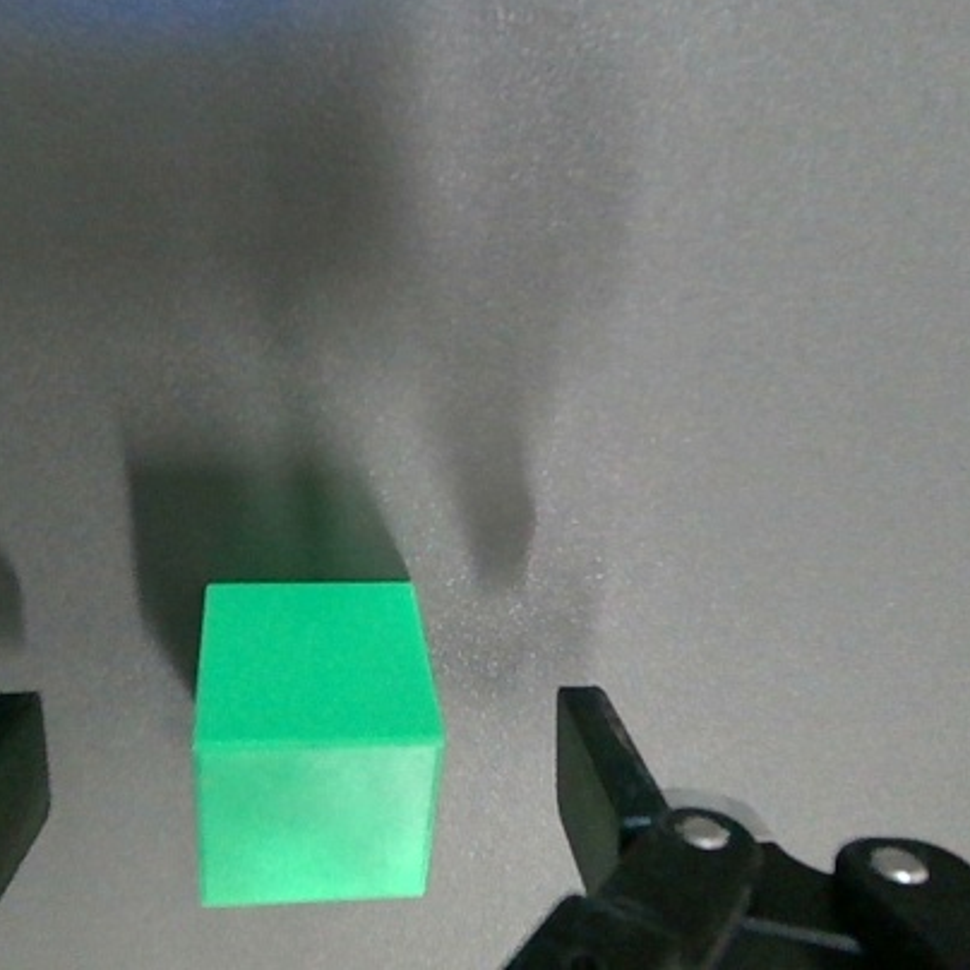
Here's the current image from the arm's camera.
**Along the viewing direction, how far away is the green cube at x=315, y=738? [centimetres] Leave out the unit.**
12.6

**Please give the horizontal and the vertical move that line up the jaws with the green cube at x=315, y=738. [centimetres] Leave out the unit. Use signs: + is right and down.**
(0.4, -2.0)

